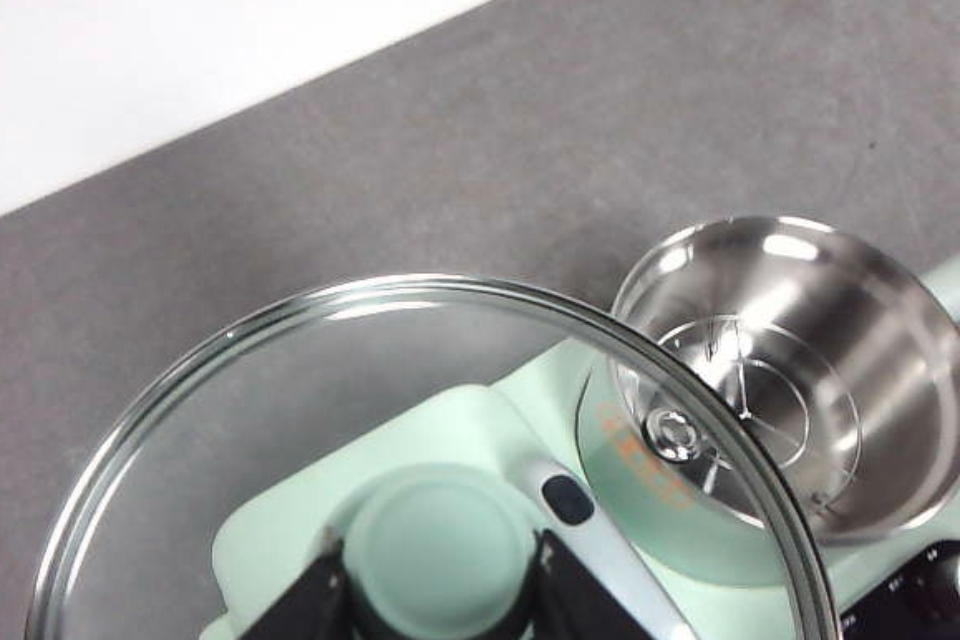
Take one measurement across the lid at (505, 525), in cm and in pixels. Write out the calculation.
Real size ≈ 15.2 cm
Edge pixels: (58, 521), (804, 528)
Apparent size = sqrt((804 - 58)^2 + (528 - 521)^2) = 746 px
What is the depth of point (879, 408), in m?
0.353
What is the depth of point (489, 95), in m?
0.590
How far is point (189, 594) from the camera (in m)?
0.418
